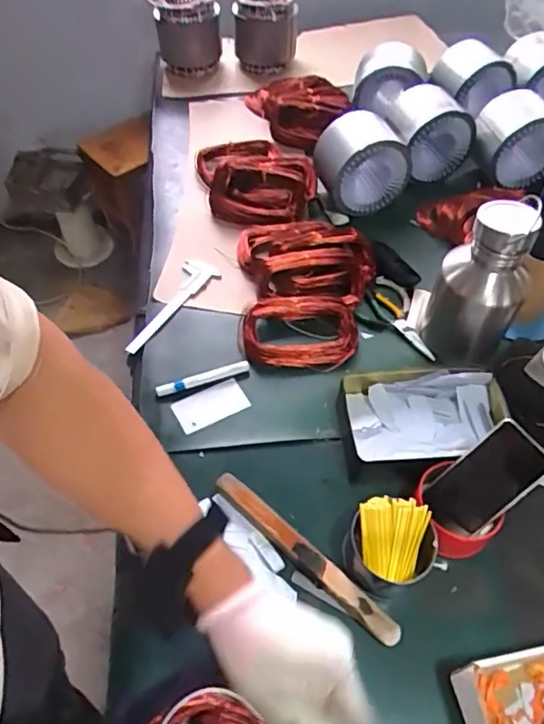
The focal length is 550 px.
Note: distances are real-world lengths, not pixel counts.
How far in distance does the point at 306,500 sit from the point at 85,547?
0.893 m

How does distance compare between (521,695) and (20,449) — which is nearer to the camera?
(20,449)

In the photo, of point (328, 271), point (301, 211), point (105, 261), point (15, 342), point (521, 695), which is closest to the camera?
point (15, 342)

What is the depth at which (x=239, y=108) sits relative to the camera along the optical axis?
135.1 cm

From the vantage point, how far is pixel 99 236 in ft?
7.225

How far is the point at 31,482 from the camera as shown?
133.4 centimetres

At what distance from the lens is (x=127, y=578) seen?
65.7 cm

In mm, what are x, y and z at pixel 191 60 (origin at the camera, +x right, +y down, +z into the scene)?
(-207, -773, 1417)

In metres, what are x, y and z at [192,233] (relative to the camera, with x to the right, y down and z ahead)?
(-0.153, -0.248, 1.066)

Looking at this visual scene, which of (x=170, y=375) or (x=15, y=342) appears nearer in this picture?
(x=15, y=342)

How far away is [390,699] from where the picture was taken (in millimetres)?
611

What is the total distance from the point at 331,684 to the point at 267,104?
1262 mm

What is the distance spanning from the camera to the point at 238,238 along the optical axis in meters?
1.031

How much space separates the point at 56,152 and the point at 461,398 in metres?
1.850

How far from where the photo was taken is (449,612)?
2.146ft

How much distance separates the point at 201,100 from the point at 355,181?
55.9cm

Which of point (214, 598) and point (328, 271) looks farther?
point (328, 271)

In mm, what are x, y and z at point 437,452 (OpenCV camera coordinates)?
(221, 121, 742)

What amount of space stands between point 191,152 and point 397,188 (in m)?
0.491

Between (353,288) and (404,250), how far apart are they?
169 millimetres

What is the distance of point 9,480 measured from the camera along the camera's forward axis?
131.7 cm

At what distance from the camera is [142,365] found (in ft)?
2.768

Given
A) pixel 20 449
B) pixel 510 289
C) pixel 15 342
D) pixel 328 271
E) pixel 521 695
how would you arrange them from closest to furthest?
1. pixel 15 342
2. pixel 20 449
3. pixel 521 695
4. pixel 510 289
5. pixel 328 271
